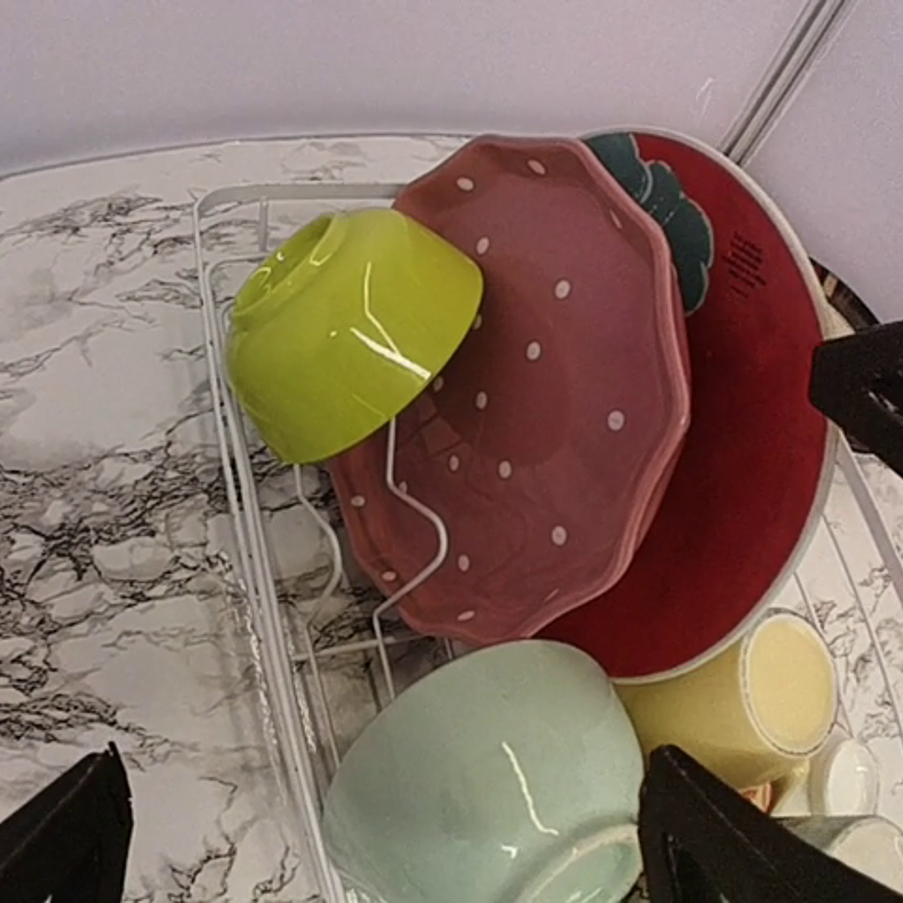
Query: Is the width of the lime-green ceramic bowl at 354,315 larger than 5 cm?
A. No
B. Yes
Result: B. Yes
Query: The yellow mug at 751,713 remains still. In the picture, must the lime-green ceramic bowl at 354,315 travel down or up to get to it?
A. up
B. down
Result: B. down
Query: Which way must the lime-green ceramic bowl at 354,315 move to reach the yellow mug at 751,713, left or right?
A. left
B. right
Result: B. right
